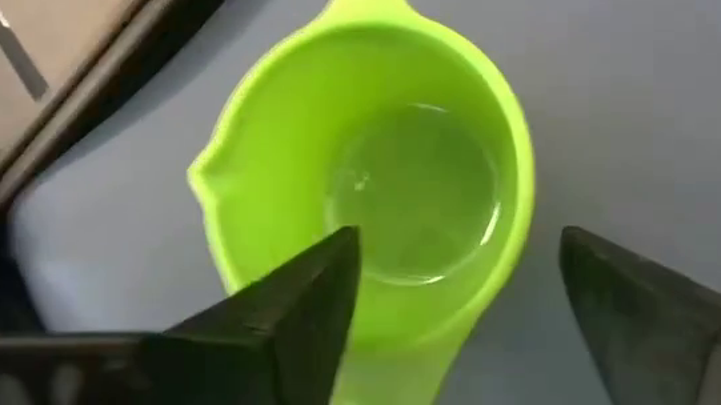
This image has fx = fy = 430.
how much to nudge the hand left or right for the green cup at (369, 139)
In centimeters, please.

left: 2.8

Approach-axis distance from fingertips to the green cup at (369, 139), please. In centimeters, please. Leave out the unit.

4.6

